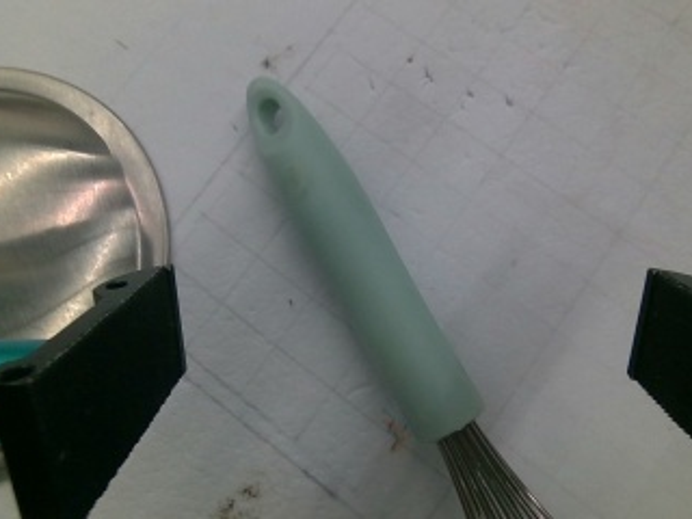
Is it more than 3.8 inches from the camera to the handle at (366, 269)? yes
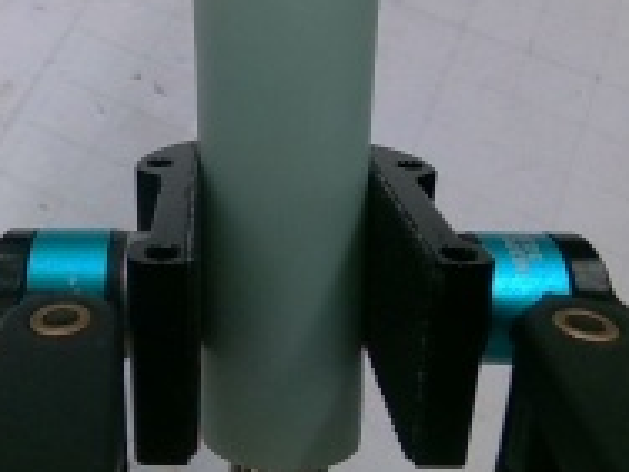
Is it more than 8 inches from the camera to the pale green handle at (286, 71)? no
